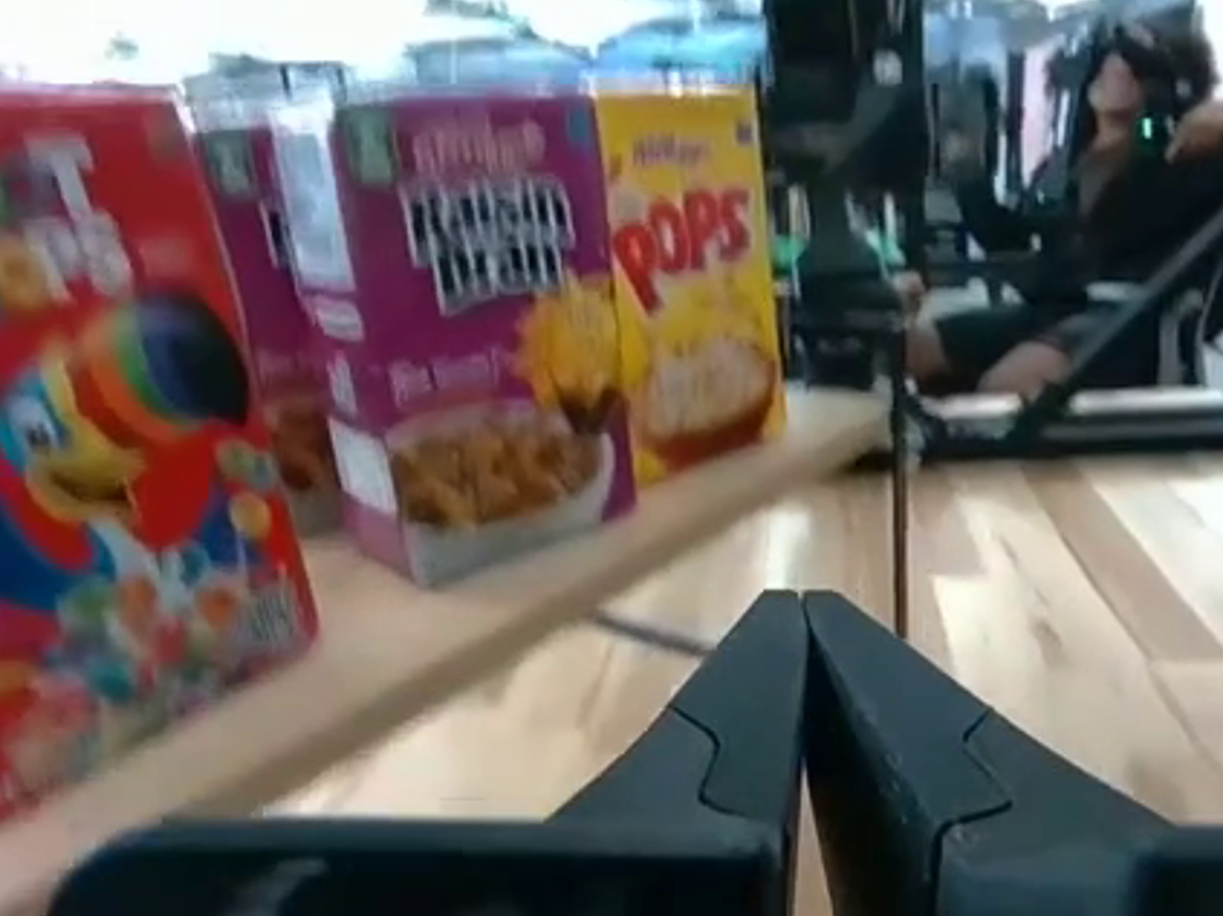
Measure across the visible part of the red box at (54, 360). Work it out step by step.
Real span ≈ 12.6 cm
Opposite edges: (54, 91), (54, 790)
Span in the image = 790 - 91 = 699 px
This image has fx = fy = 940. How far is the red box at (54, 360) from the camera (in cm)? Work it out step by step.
Distance = focal length · real span / span in the image = 940 · 12.6 / 699 = 16.9 cm
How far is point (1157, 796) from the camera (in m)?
0.366
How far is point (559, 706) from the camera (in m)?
0.460
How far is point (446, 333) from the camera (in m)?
0.234
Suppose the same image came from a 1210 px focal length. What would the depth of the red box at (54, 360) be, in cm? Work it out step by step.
Distance = focal length · real span / span in the image = 1210 · 12.6 / 699 = 21.8 cm
